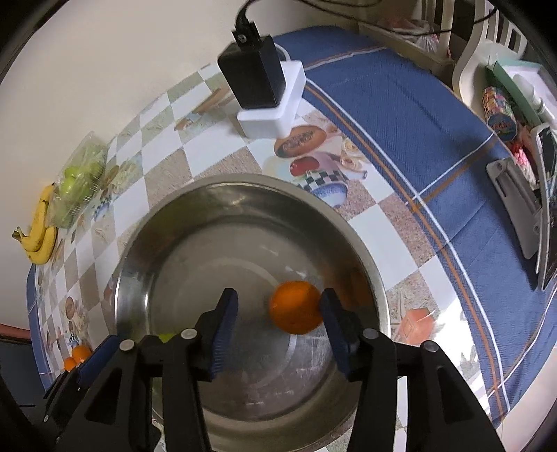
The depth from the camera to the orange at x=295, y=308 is 0.120 metres.
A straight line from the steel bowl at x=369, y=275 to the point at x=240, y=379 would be 0.129 metres long.
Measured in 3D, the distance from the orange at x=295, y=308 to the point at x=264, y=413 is 0.106 metres.
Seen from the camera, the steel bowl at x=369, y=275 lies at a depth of 0.115 metres.
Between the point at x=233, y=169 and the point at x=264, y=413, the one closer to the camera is the point at x=264, y=413.
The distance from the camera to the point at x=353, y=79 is 0.198 metres.
